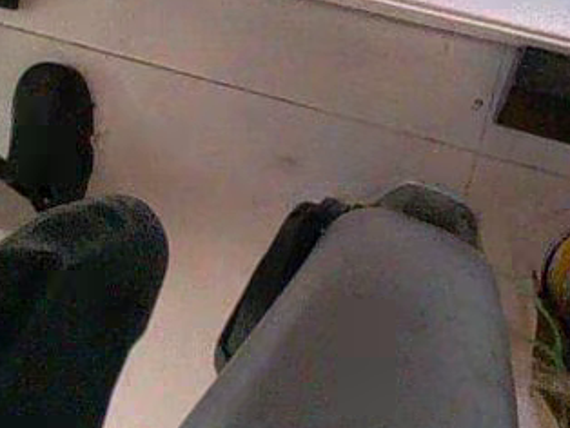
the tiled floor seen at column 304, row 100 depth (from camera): 60.9 centimetres
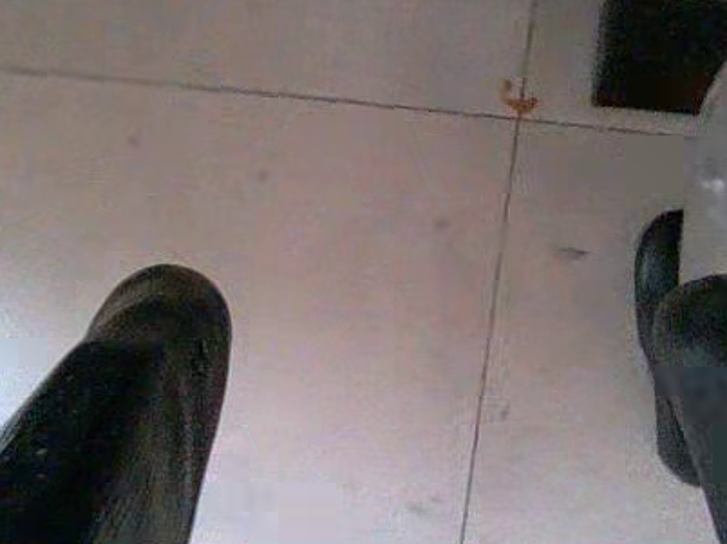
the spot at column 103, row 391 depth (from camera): 7.0 centimetres
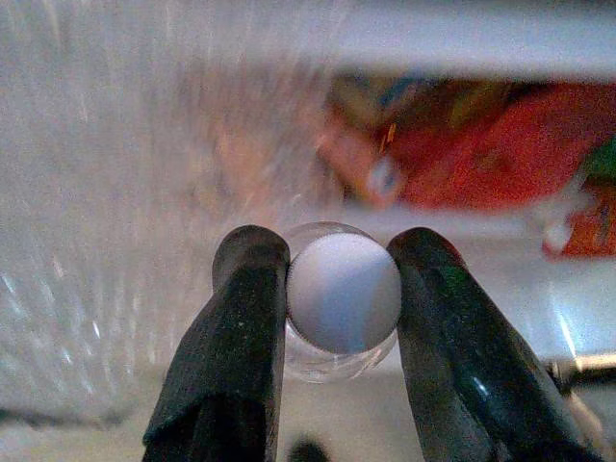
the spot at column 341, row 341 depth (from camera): 8.4 centimetres
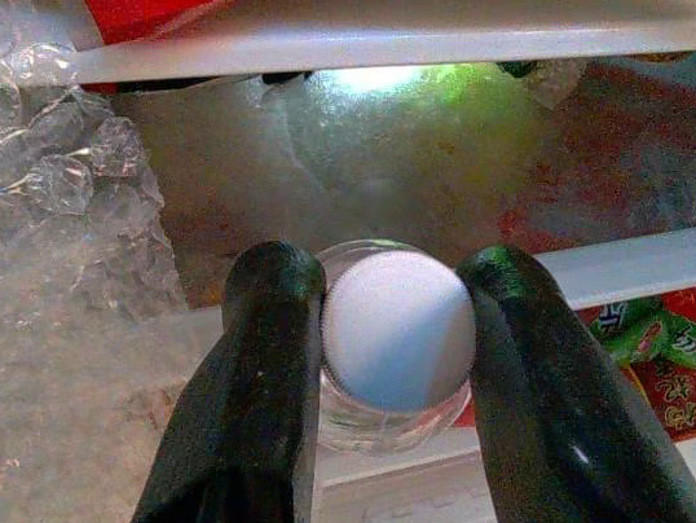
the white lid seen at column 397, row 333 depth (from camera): 8.6 centimetres
